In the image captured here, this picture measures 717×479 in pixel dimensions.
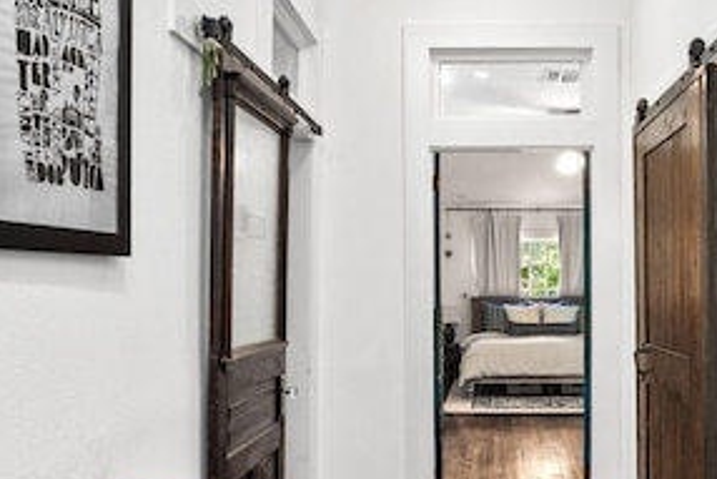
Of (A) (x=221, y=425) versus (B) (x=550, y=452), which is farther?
(B) (x=550, y=452)

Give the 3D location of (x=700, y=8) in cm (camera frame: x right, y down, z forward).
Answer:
(122, -83, 272)

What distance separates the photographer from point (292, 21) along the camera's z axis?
3900 mm

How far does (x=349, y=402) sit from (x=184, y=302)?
1937 millimetres

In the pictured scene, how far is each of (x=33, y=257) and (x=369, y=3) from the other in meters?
3.01

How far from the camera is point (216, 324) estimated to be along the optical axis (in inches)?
103

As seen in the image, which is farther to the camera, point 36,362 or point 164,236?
point 164,236

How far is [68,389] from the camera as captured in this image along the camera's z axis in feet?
5.91

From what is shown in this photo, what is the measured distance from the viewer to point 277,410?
3305 mm

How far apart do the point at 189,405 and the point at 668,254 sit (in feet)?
5.93

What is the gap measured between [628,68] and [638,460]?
1997mm

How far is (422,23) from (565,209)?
257 inches

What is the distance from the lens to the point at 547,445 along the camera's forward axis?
19.1 feet

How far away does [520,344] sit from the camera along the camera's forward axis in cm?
749

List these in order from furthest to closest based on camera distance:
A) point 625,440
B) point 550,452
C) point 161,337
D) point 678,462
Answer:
1. point 550,452
2. point 625,440
3. point 678,462
4. point 161,337

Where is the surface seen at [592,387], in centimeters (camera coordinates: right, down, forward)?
(124, 78, 405)

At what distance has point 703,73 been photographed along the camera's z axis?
249cm

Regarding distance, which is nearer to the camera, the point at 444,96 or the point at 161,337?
the point at 161,337

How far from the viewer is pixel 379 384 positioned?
166 inches

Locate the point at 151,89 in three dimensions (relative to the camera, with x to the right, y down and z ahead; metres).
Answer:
(-0.53, -0.40, 2.28)

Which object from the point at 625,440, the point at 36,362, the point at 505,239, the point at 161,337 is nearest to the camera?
the point at 36,362

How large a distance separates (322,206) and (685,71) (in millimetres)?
2054

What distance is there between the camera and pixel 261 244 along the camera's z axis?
3.21 metres
